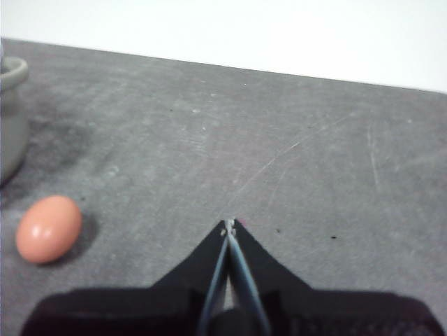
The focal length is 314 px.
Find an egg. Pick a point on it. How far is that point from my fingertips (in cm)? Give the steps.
Where the fingertips would meet: pixel (228, 227), depth ≈ 13.4 cm
Egg: pixel (48, 228), depth ≈ 23.8 cm
Forward = object depth − fingertip depth = 23.8 − 13.4 = 10.4 cm
Right of the fingertips ≈ -13.5 cm
Down from the fingertips ≈ 2.0 cm
Straight-line distance = √(forward² + right² + down²) = √(10.4² + (-13.5)² + 2.0²) = 17.2 cm
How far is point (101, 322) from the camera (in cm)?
5.2
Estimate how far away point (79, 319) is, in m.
0.052
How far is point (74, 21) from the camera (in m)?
0.724
